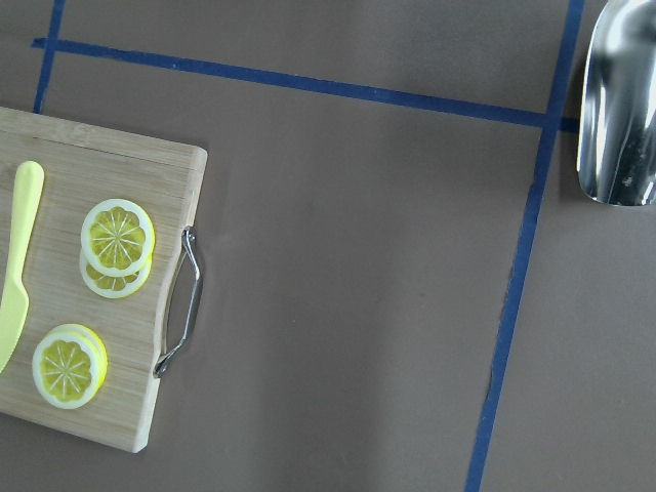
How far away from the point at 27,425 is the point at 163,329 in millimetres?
152

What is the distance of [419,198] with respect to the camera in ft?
1.14

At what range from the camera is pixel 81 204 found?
369 millimetres

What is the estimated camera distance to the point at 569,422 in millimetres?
331

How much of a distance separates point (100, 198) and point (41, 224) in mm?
55

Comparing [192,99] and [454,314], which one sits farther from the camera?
[192,99]

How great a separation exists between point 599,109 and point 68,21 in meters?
0.41

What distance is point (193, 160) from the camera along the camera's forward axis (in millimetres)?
360

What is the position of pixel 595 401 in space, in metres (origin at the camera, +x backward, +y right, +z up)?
(-0.328, 0.184, -0.109)

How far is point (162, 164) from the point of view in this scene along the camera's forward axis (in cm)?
36.2

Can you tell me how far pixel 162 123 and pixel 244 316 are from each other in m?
0.17

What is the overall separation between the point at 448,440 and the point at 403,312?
97 mm

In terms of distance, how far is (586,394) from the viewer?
329mm

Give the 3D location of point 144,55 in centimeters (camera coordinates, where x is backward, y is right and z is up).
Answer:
(-38.1, -14.9, 15.2)

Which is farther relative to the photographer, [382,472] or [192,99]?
[192,99]

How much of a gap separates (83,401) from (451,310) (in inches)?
11.25

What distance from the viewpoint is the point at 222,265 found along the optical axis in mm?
369

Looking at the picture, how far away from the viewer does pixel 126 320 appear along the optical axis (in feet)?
1.19

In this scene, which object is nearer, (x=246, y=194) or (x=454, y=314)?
(x=454, y=314)

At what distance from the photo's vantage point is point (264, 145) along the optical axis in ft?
1.20

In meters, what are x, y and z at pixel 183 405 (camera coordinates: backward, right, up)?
(-0.373, -0.114, -0.127)
